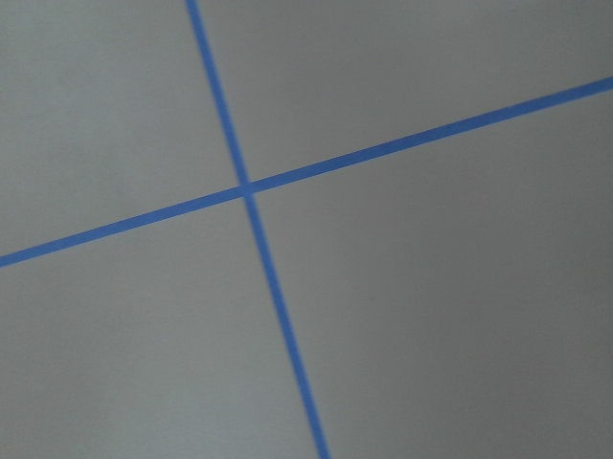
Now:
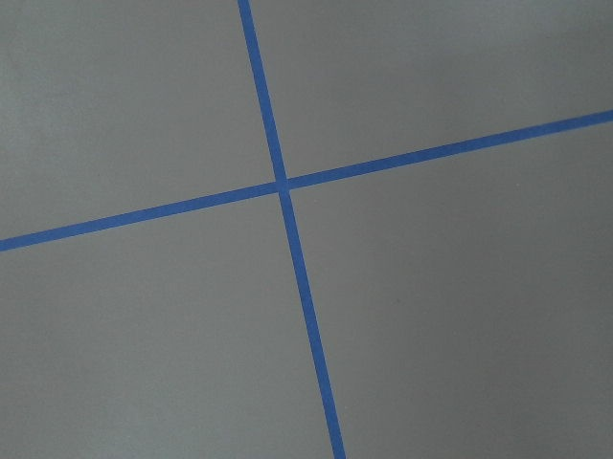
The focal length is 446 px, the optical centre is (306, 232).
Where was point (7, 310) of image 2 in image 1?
[5, 323]
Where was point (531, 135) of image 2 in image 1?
[501, 117]
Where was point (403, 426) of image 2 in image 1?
[382, 422]
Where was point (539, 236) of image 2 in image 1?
[515, 224]
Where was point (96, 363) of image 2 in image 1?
[87, 370]
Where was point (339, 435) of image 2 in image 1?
[318, 432]
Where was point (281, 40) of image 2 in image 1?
[235, 42]
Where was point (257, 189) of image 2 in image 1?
[222, 195]
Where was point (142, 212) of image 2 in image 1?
[116, 225]
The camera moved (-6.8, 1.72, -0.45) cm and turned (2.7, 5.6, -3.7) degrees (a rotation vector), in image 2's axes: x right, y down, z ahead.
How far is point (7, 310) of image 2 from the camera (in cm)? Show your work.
In image 1: (5, 323)
Lens distortion: small
Corrected for the turn = (5, 323) rotated by (-2.7, -5.6, 3.7) degrees = (-73, 330)
Disparity in x = -73 - 7 = -80 px
Pixels from centre = -73 - 306 = -379 px
Depth = (focal length · move right - pixels from centre · move ahead) / disparity = (446 · (-6.8) - (-379) · (-0.45)) / (-80) = (-3032.8 - 170.55) / (-80) = -3203.35 / (-80) = 40.0 cm
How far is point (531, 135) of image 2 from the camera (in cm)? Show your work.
In image 1: (501, 117)
Lens distortion: small
Corrected for the turn = (501, 117) rotated by (-2.7, -5.6, 3.7) degrees = (455, 154)
Disparity in x = 455 - 531 = -76 px
Pixels from centre = 455 - 306 = 149 px
Depth = (focal length · move right - pixels from centre · move ahead) / disparity = (446 · (-6.8) - 149 · (-0.45)) / (-76) = (-3032.8 - (-67.05)) / (-76) = -2965.75 / (-76) = 39.0 cm
